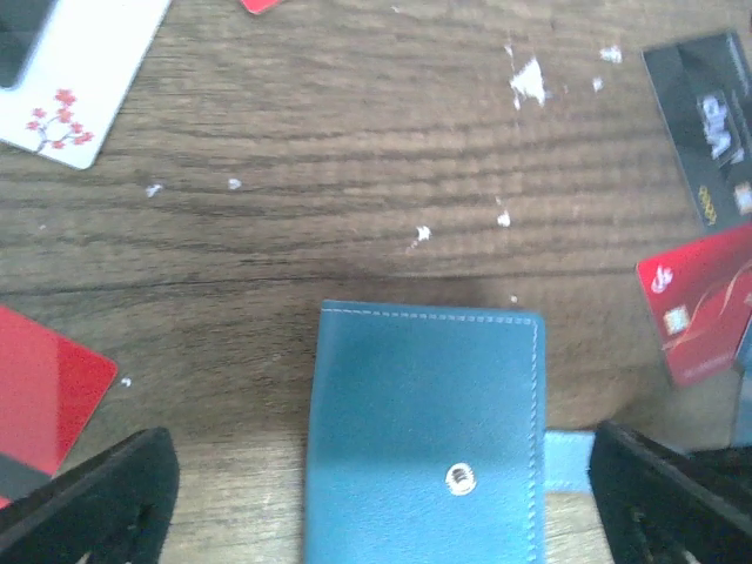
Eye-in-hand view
If this photo were turned upside down, which would then appear higher in it: the black card at pixel (700,79) or the red VIP card at pixel (698,282)?
the red VIP card
If y counts upward from the bottom of the image, does min(y of the red VIP card at pixel (698,282), y of the black card at pixel (700,79)) equal the y of the red VIP card at pixel (698,282)?
yes
If the robot was trying to centre the red VIP card at pixel (698,282), did its aim overshoot to the right?
no
